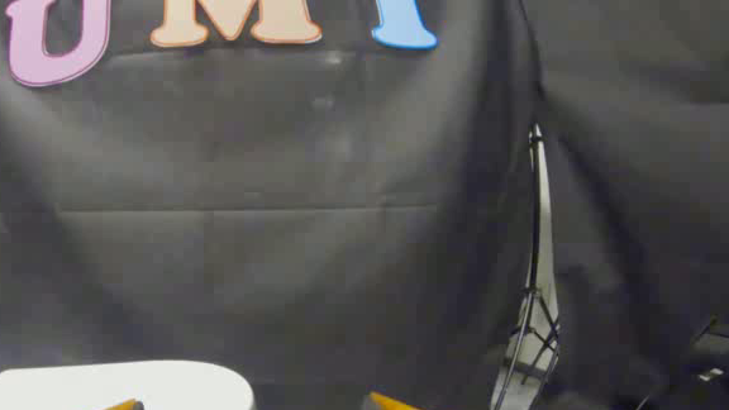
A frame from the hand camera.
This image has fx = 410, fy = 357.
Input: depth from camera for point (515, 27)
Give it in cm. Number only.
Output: 95.9
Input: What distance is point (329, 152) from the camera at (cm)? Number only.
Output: 83.1
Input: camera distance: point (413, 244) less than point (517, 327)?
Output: yep
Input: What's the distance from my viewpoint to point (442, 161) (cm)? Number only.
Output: 86.6
